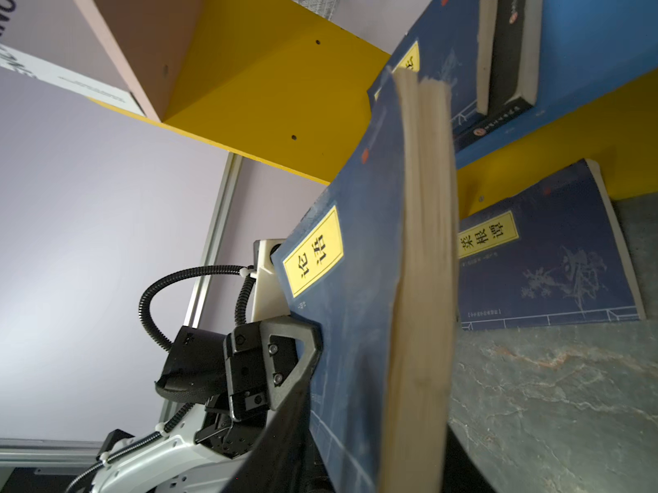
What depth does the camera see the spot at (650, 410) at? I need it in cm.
Depth: 17.4 cm.
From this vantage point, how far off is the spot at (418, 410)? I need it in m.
About 0.063 m.
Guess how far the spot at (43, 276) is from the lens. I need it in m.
That's 0.645 m.
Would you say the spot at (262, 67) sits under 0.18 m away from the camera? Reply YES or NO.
NO.
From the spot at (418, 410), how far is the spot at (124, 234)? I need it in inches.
Approximately 29.9 in.
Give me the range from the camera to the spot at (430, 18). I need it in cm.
That's 24.1 cm.
